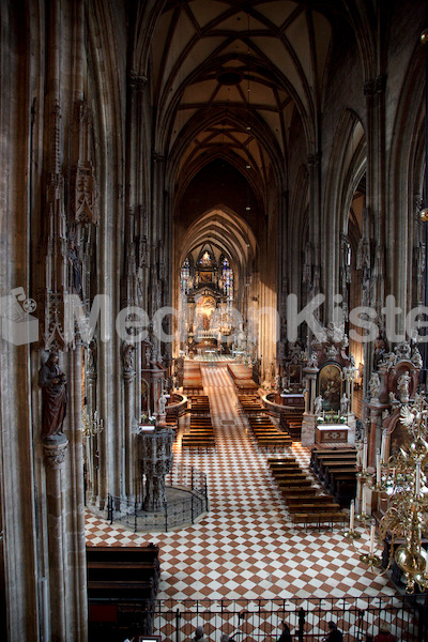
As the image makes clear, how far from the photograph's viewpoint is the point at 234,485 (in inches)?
647

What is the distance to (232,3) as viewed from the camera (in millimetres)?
20625

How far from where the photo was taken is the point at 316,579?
1056cm

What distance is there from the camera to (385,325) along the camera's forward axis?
15164 mm

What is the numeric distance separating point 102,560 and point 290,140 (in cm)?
2671

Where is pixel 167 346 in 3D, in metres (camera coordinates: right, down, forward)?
(-3.09, 1.67, 31.00)

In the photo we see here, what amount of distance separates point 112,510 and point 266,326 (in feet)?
87.8

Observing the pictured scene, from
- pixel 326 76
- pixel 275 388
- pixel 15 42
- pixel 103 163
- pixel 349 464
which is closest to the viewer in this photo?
pixel 15 42

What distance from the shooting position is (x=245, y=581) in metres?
10.5

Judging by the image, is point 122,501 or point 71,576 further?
point 122,501

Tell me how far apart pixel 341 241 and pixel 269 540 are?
15.6 m

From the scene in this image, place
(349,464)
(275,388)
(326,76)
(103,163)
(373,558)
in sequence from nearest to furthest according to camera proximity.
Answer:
1. (373,558)
2. (103,163)
3. (349,464)
4. (326,76)
5. (275,388)

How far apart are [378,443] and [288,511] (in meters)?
3.52

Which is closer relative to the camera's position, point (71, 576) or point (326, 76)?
point (71, 576)

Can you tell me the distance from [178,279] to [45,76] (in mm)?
36933

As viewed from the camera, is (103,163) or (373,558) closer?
(373,558)

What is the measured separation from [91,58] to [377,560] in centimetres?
1342

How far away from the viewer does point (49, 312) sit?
6.96 metres

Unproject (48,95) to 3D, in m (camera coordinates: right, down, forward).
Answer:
(-2.60, -3.54, 7.34)

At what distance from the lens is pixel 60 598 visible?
24.3 feet

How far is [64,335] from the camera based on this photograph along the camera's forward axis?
7.00 metres

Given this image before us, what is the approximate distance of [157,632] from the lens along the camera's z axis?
28.8ft

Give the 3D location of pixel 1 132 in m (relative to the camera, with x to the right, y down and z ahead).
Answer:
(-3.06, -2.72, 6.73)
